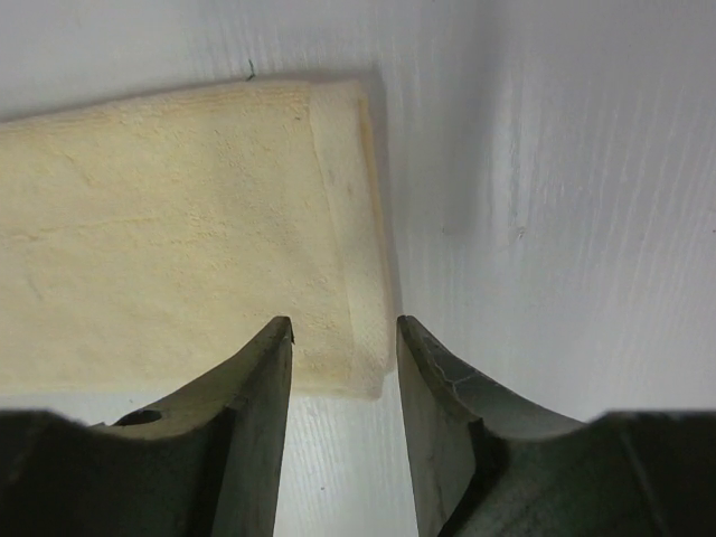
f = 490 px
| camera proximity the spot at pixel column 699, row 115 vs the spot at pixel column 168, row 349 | The spot at pixel column 699, row 115. |
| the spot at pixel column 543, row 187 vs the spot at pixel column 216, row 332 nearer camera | The spot at pixel column 543, row 187. |
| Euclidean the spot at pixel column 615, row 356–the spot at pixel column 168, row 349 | 18.9 centimetres. |
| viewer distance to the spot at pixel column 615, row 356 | 18.8 centimetres. |
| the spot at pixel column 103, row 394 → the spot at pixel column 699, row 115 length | 27.2 centimetres. |
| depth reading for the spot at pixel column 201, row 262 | 19.2 centimetres. |
